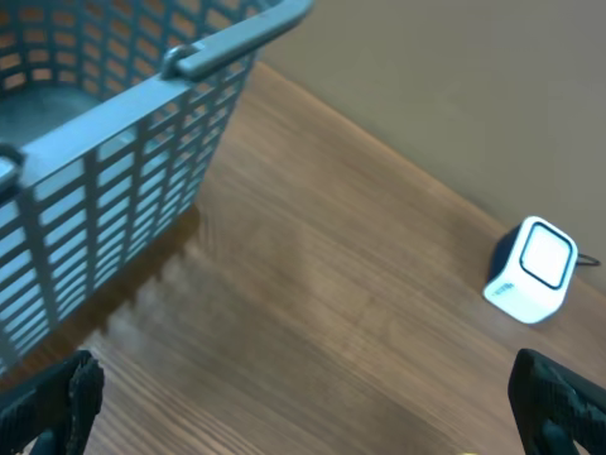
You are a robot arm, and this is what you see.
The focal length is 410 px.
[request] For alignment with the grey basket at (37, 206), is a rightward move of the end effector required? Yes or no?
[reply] No.
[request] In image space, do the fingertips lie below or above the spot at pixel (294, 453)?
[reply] Above.
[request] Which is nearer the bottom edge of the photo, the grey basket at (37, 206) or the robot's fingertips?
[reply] The robot's fingertips.
